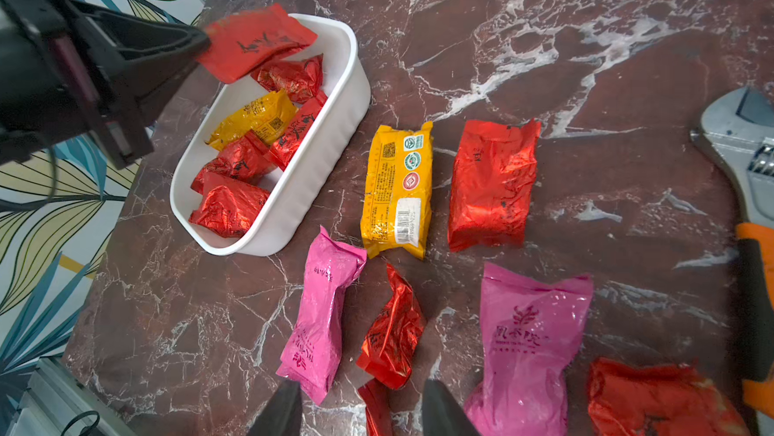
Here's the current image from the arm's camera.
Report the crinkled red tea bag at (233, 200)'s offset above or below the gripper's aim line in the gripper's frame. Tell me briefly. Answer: Move 2.6 cm down.
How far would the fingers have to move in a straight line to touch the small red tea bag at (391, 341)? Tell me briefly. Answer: 13.1 cm.
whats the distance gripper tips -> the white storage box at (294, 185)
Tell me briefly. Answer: 21.2 cm from the fingertips.
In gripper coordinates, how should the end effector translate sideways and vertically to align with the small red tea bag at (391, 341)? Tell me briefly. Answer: You'd move 2.3 cm right and 8.2 cm down.
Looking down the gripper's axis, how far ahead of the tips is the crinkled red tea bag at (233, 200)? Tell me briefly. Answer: Estimated 22.2 cm.
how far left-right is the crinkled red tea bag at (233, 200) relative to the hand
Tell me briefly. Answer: 13.2 cm left or so.
